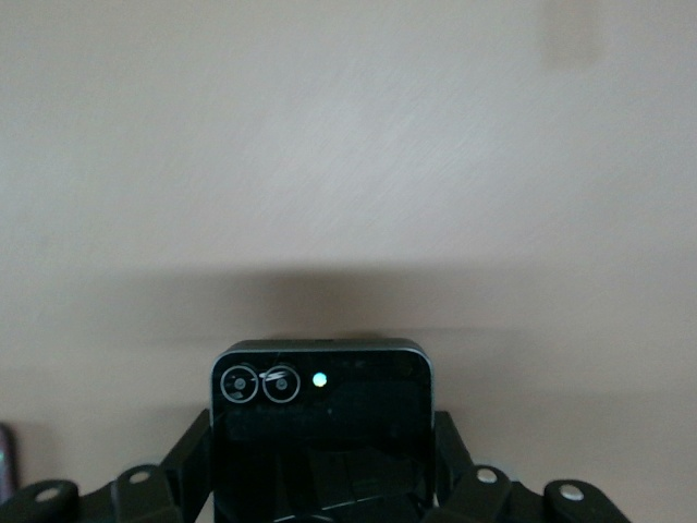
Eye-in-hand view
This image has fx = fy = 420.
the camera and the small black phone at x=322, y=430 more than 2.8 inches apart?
Yes

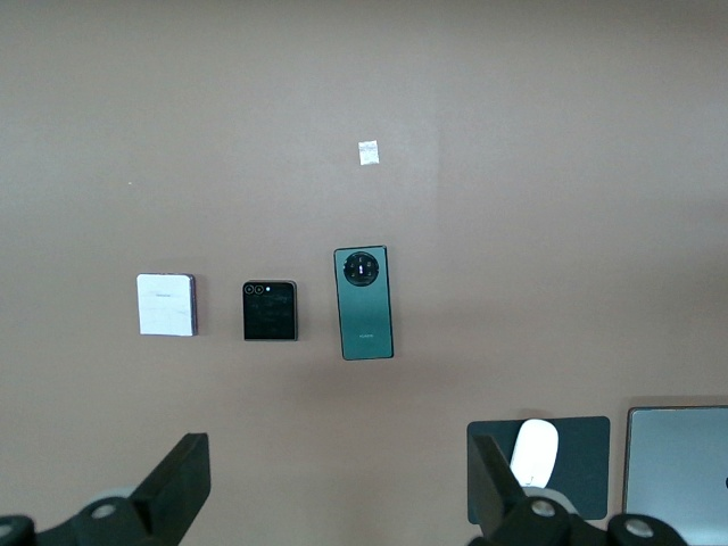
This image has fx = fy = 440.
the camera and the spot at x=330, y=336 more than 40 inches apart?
No

